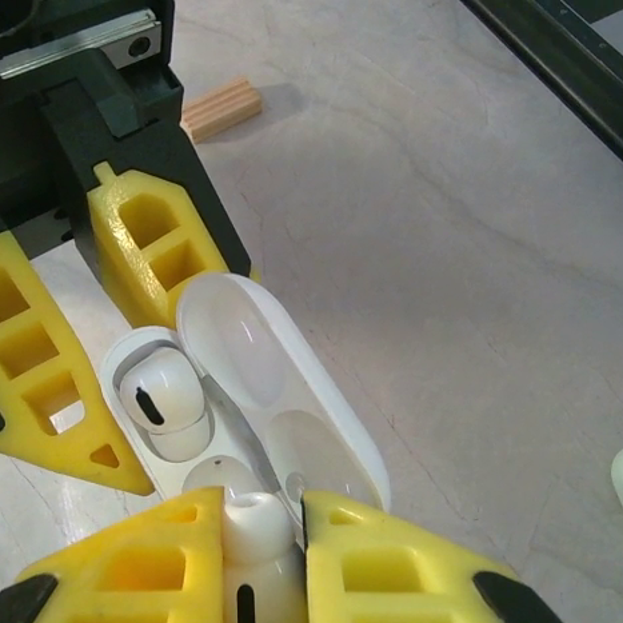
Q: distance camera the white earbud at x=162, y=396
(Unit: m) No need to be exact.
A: About 0.10 meters
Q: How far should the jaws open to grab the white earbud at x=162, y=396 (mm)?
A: About 14 millimeters
